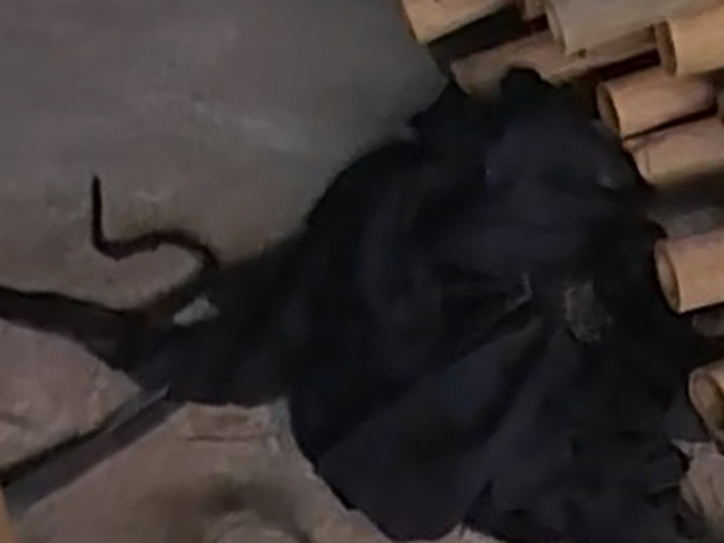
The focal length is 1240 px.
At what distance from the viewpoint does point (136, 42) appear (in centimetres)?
79.7

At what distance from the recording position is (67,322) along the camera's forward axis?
0.654 m

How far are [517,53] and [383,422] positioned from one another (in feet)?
0.685

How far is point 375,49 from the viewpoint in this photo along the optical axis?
76.3 cm

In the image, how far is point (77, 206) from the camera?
2.320ft

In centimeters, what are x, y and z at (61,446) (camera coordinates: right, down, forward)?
(-13.1, 7.8, 60.5)

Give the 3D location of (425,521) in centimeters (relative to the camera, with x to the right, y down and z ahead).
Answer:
(3.0, 10.8, 55.4)

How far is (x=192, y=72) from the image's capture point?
77.0 centimetres

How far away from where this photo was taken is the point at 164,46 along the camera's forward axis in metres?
0.792

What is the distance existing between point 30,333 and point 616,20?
325mm

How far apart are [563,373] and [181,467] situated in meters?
0.177

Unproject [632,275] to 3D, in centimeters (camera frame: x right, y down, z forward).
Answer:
(13.7, 0.3, 61.7)

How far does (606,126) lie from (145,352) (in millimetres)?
252

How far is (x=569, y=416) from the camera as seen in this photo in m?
0.556

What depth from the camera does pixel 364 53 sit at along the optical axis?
0.760m

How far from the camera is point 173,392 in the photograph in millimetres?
619
